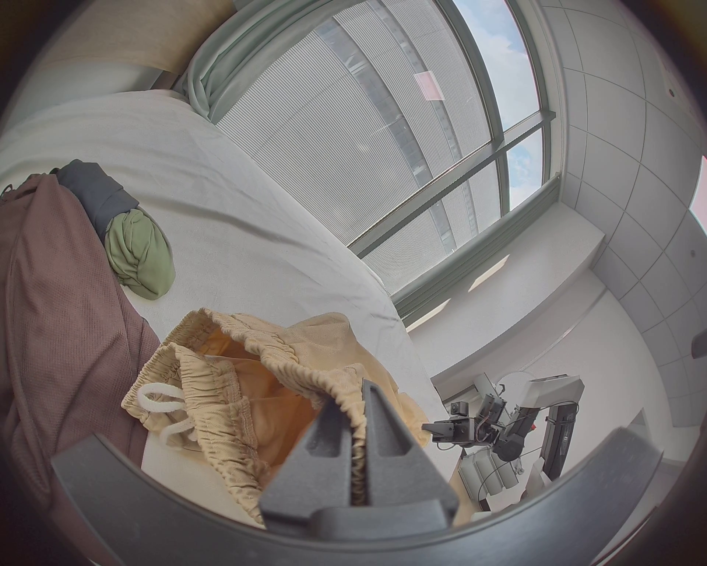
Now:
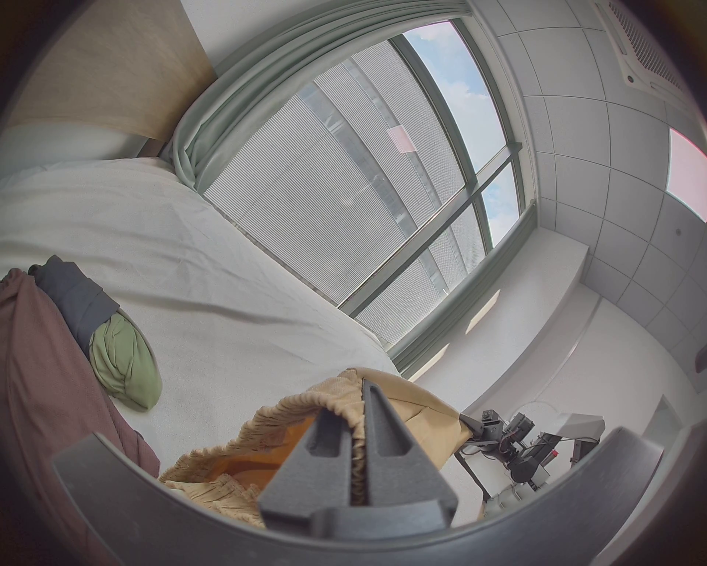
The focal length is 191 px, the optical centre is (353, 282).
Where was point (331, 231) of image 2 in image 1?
[346, 168]
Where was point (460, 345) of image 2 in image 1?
[461, 302]
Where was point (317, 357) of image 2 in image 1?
[325, 281]
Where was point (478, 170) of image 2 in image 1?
[507, 129]
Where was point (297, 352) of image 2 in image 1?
[307, 272]
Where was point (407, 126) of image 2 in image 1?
[436, 74]
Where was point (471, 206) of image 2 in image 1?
[493, 162]
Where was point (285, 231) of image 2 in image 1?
[299, 163]
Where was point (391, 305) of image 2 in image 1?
[400, 250]
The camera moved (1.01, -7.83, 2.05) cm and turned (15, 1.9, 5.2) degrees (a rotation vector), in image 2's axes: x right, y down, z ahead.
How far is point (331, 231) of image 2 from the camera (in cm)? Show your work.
Match in image 1: (346, 168)
Lens distortion: too large to triangulate
Estimated depth ≈ 128.1 cm
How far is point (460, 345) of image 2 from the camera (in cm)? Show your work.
Match in image 1: (461, 302)
Lens distortion: too large to triangulate
Estimated depth ≈ 188.9 cm
